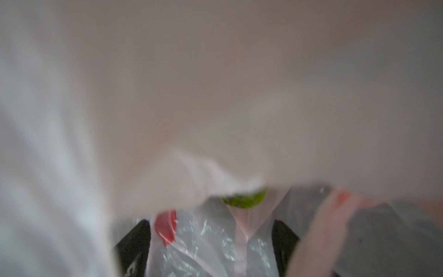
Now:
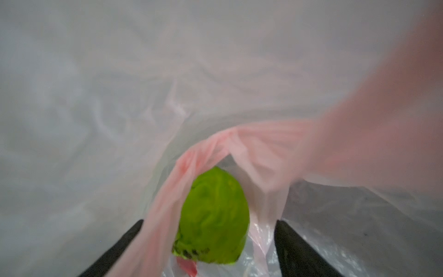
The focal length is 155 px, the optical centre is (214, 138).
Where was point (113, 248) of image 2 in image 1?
on the gripper
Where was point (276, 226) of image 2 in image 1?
on the gripper
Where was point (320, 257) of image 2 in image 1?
on the gripper
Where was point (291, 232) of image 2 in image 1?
on the gripper
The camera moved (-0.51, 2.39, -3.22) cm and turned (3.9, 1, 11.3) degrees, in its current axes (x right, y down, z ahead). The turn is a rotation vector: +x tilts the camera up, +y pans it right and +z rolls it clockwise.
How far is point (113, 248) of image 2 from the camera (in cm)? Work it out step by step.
Same point in image 1: it moves with the camera, so can't triangulate
Estimated depth ≈ 6.9 cm
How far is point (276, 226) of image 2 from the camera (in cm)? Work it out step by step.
Same point in image 1: it moves with the camera, so can't triangulate
Estimated depth ≈ 8.9 cm
